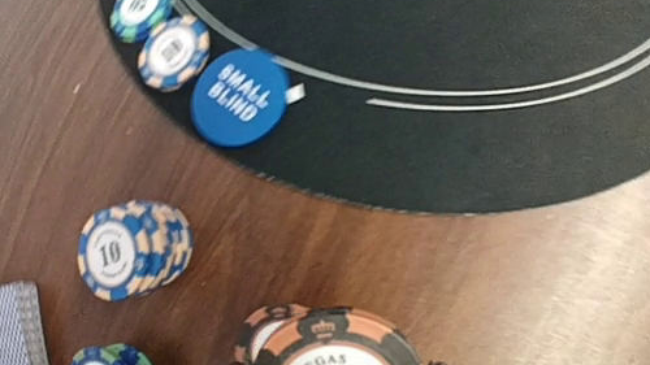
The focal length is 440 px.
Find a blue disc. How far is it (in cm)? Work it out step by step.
Location: (241, 104)
Edge pixels: (202, 135), (275, 62)
Size in the image = √((275 - 202)² + (135 - 62)²) = 103 px
Real size ≈ 4.8 cm
Distance = focal length × real size / size in the image = 440 × 4.8 / 103 = 20.5 cm
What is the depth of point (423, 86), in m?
0.189
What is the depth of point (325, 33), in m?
0.204
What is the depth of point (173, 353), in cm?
18.5
